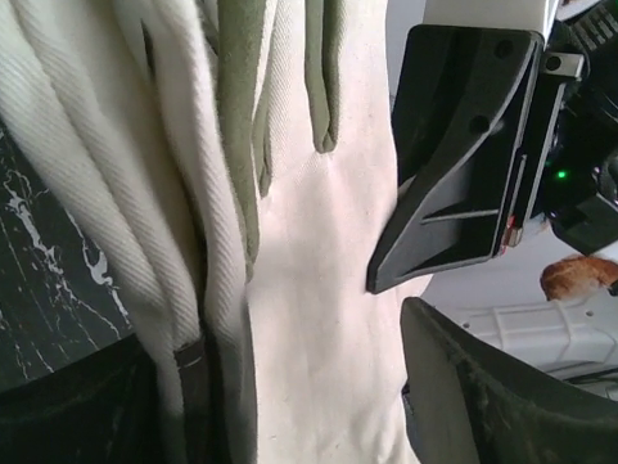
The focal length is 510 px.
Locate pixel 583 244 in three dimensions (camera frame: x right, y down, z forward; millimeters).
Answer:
(184, 9, 334)

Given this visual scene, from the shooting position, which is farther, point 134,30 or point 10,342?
point 10,342

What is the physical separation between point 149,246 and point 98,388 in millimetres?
25

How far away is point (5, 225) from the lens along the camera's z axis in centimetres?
30.5

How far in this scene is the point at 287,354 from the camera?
0.522 feet

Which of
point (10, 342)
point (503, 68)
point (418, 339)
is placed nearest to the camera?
point (418, 339)

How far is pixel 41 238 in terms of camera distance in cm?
32.5

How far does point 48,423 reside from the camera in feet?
0.179

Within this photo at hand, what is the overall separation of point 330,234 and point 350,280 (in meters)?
0.021

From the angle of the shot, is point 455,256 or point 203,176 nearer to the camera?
point 203,176

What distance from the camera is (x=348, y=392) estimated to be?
183mm

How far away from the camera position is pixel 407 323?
0.426 ft

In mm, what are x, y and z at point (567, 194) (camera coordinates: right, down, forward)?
(159, -23, 310)

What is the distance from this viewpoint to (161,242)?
0.248 ft

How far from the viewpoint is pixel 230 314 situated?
0.280ft

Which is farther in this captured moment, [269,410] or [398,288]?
[398,288]

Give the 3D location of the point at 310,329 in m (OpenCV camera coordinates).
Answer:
(0.000, 0.032, 0.166)

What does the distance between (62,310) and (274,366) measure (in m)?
0.221

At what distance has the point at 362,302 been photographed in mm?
188

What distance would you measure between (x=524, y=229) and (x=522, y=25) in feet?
0.306

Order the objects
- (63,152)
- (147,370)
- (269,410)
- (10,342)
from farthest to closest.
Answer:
(10,342) > (269,410) > (147,370) > (63,152)

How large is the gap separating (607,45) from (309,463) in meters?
0.248

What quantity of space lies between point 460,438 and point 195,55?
0.243ft
